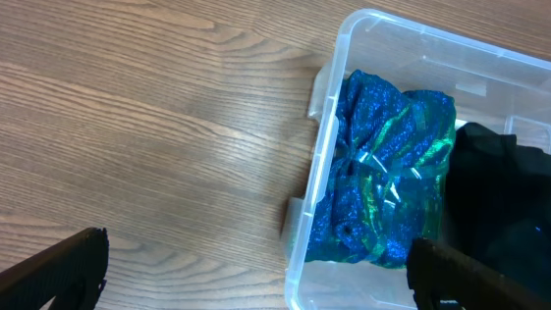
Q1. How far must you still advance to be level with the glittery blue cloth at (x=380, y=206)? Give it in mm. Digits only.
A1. 195

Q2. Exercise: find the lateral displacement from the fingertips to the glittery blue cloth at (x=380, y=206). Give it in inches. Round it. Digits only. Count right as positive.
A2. 5

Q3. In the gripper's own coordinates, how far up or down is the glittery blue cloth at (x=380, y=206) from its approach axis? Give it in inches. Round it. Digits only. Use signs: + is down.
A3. 6

